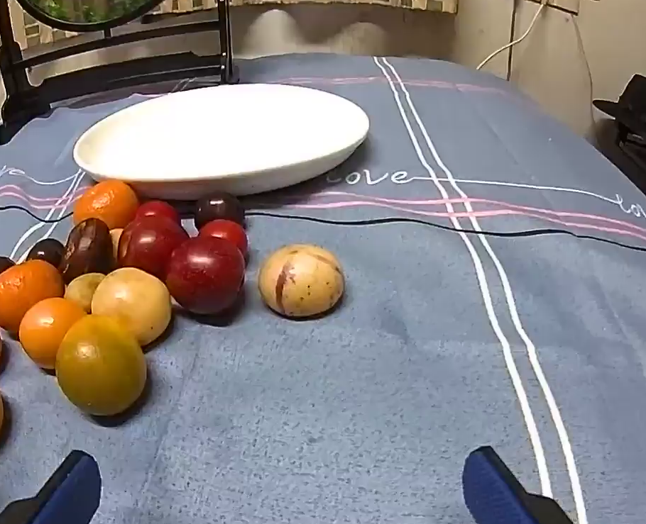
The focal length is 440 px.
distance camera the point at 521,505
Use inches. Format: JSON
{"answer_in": 3.0}

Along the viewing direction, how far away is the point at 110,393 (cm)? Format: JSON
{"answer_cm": 14.6}

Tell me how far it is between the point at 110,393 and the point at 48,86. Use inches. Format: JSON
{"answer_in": 24.2}

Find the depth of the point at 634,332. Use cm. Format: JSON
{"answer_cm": 19.8}

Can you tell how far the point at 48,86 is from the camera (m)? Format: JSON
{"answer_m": 0.540}

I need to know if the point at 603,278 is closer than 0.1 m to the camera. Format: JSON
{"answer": false}

